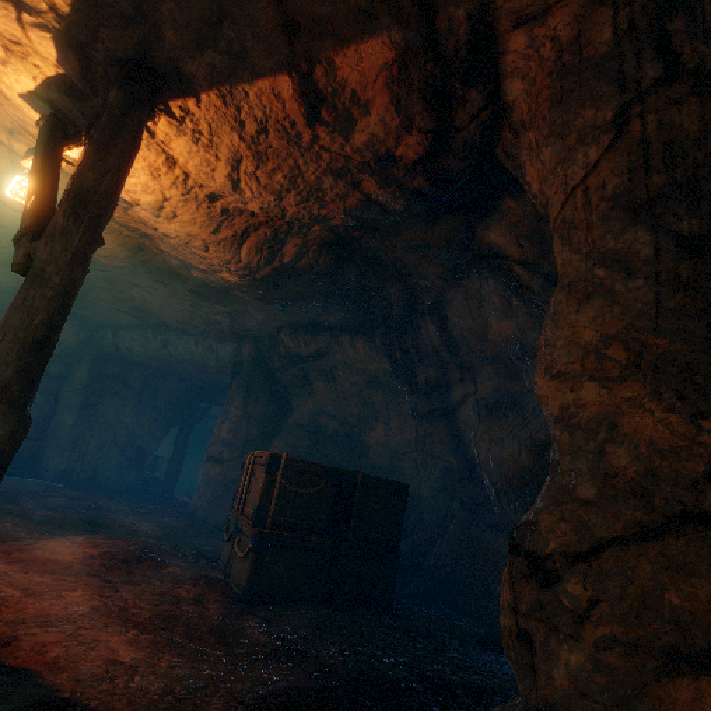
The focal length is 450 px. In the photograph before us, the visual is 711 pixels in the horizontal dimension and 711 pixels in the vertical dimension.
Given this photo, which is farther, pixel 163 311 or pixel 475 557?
pixel 163 311

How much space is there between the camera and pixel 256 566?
5.10m

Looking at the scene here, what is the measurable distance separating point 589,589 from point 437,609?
563 centimetres

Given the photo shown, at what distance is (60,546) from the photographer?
5467 millimetres

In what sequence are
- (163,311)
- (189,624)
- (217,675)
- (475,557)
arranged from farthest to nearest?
(163,311)
(475,557)
(189,624)
(217,675)

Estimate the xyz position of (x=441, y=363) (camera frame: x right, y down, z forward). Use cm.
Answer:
(175, 17, 917)

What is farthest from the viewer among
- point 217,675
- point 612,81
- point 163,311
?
point 163,311

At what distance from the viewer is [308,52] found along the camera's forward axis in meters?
3.81

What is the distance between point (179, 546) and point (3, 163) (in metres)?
6.29

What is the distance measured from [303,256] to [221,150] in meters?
2.45

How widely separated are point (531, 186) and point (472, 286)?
345 cm

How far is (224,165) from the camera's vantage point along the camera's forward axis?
514cm

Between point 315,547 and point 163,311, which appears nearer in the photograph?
point 315,547

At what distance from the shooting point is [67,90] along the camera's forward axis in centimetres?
456

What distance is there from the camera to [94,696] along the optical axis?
2.46m

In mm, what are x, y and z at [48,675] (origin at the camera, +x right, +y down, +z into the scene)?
(-1847, 1923, 2619)

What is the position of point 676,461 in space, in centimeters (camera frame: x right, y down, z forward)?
(149, 49, 209)

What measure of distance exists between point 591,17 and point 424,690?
4.99m

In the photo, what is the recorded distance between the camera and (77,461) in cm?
1428

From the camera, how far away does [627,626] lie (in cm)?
176

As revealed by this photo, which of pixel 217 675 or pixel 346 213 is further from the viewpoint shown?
pixel 346 213

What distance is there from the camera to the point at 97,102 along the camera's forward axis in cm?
455

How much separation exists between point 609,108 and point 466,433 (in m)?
6.84
